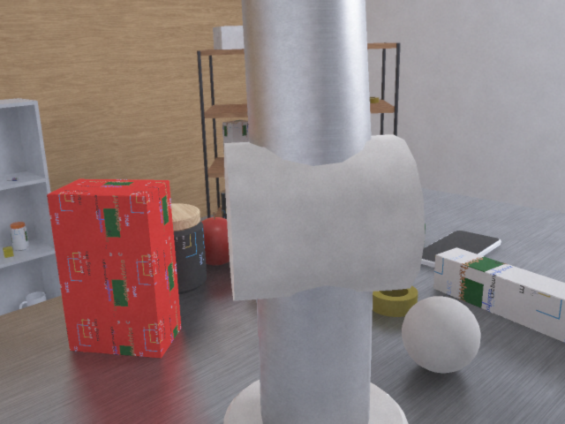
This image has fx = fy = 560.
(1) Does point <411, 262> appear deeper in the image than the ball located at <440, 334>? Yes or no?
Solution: no
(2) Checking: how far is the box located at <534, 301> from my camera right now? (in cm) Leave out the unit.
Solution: 57.8
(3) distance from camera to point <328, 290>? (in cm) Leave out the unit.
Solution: 33.2
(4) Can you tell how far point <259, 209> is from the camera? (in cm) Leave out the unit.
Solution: 30.5
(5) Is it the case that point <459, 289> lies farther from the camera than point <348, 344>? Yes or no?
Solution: yes
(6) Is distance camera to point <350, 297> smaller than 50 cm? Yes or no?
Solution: yes
